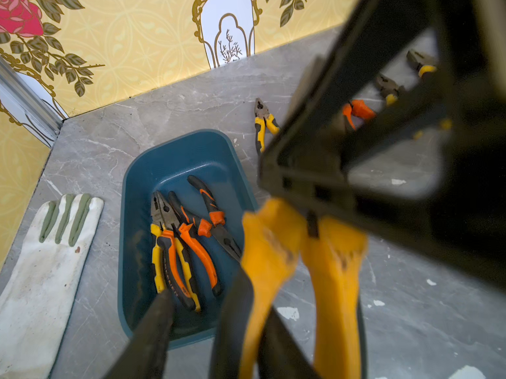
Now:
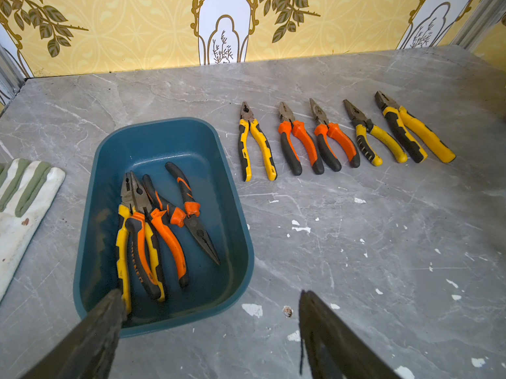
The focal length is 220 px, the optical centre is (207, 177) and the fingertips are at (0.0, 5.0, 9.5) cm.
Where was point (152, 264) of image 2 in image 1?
[185, 277]
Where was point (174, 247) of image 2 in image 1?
[204, 258]
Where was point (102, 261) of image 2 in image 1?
[142, 279]
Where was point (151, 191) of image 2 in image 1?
[177, 206]
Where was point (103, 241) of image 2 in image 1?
[140, 260]
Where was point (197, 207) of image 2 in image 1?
[221, 216]
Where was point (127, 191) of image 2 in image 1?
[156, 210]
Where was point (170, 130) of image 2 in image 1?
[186, 145]
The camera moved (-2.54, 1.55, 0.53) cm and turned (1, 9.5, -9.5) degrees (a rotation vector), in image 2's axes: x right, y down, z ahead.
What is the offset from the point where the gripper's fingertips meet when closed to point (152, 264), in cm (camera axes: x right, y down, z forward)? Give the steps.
In image 1: (185, 277)
Lens distortion: small, but non-square pixels can throw off triangulation
Depth by eye ≈ 24.9 cm
Right of the camera ≈ -6.3 cm
Down from the camera ≈ 9.2 cm
Offset = (right, down, depth) − fingertips = (-6.3, 9.2, 24.9) − (0.0, 5.0, 9.5) = (-6.3, 4.2, 15.4) cm
Between the fingers? no
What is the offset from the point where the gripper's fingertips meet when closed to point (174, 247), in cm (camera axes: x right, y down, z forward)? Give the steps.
In image 1: (204, 258)
Lens distortion: small
Without the rotation = (204, 258) rotated by (-1, -9.5, 9.5) degrees = (153, 259)
Shift in x = 153 − 174 = -21 px
Pixels from centre = 153 − 207 = -54 px
Depth = (focal length × move right − pixels from centre × move ahead) ÷ shift = (220 × (-2.54) − (-54) × 0.53) ÷ (-21) = (-558.8 − (-28.62)) ÷ (-21) = -530.18 ÷ (-21) = 25.2 cm
Right of the camera ≈ -3.8 cm
Down from the camera ≈ 7.5 cm
Offset = (right, down, depth) − fingertips = (-3.8, 7.5, 25.2) − (0.0, 5.0, 9.5) = (-3.8, 2.5, 15.7) cm
Between the fingers? no
